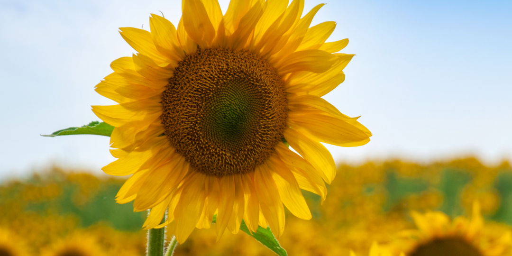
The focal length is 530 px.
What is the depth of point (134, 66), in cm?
47.6
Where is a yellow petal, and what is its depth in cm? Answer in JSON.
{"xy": [331, 128], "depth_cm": 52.0}
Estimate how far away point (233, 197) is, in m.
0.536
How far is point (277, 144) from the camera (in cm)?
54.7
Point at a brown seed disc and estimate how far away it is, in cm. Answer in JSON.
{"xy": [224, 110], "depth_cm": 52.6}
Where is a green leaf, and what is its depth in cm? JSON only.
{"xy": [86, 130], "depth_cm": 47.4}
